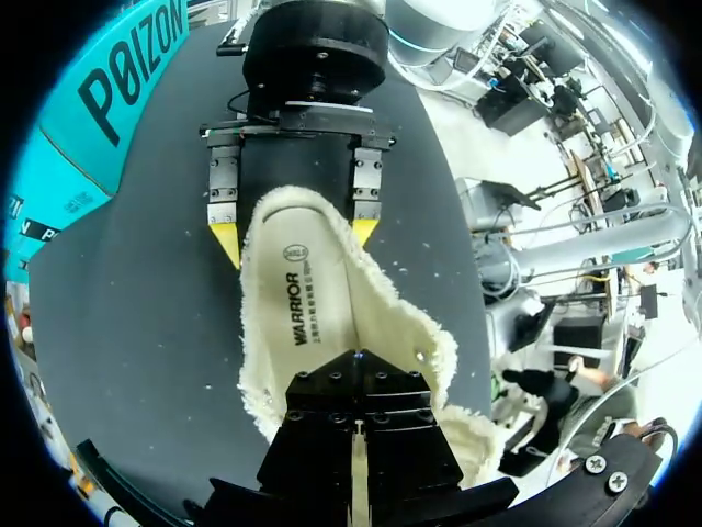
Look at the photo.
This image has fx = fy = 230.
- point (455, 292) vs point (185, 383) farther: Point (455, 292)
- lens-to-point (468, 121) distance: 149 cm
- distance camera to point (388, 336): 13 cm
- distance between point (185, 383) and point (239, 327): 8 cm
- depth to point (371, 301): 14 cm
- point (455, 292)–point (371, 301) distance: 13 cm
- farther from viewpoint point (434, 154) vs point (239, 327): Point (434, 154)
